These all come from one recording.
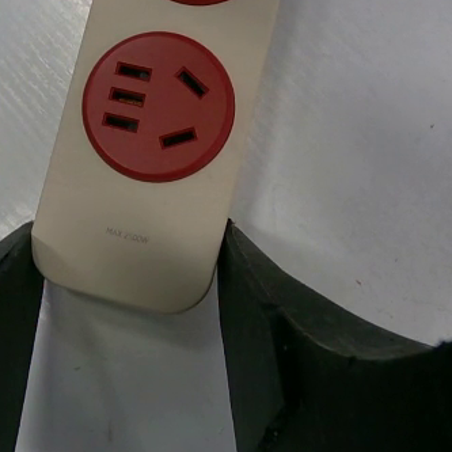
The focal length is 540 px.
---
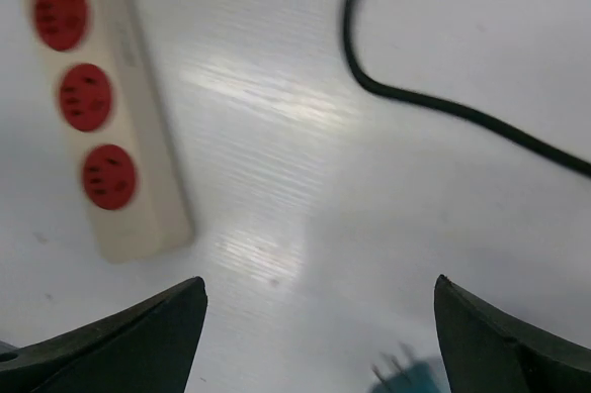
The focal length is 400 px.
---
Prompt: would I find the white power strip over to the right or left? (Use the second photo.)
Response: left

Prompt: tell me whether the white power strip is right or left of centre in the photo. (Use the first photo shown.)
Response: left

